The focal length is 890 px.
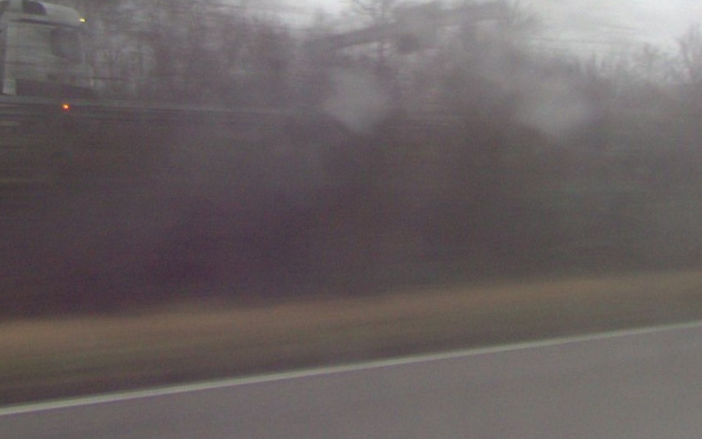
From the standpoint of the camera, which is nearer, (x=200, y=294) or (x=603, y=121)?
(x=200, y=294)

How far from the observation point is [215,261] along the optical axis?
11.3 metres

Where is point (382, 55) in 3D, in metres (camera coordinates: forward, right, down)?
(14.30, 0.49, -2.53)

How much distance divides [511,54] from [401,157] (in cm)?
483

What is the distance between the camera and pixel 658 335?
24.7 ft

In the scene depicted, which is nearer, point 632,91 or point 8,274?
point 8,274

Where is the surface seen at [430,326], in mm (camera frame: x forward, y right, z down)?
(7424, 633, 825)

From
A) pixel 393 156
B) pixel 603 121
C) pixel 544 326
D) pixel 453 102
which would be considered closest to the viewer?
pixel 544 326

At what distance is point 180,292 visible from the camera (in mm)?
10348

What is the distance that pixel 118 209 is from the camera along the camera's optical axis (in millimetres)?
12334

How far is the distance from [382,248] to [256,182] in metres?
1.98

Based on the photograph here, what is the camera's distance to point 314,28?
13020mm

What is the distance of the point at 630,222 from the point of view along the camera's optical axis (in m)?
15.0

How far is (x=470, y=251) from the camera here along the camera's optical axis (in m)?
13.3

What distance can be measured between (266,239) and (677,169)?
10.1 meters

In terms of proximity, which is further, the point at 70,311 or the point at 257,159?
the point at 257,159

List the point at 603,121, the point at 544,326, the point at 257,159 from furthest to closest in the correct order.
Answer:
the point at 603,121 > the point at 257,159 > the point at 544,326

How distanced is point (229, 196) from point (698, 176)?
34.0 ft

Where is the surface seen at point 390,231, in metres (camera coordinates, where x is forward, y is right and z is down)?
(12.60, 0.52, 0.15)

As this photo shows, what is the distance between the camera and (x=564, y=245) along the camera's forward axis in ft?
42.6

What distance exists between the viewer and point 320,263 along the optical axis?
11879mm

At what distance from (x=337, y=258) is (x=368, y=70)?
321 cm

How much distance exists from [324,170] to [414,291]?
2.72 meters
